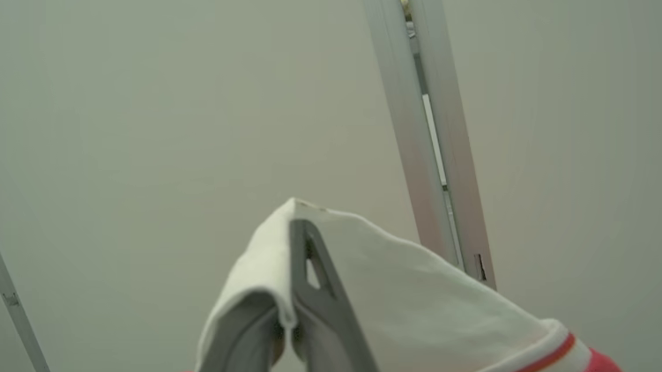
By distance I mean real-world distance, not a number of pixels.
1. How far from pixel <218, 113> is pixel <536, 127>?
about 14.1 inches
2. Check whether the distance from the camera to pixel <658, 256> is below 40 inches.
yep
3. How much distance separates the camera from pixel <629, 286>?
about 17.9 inches
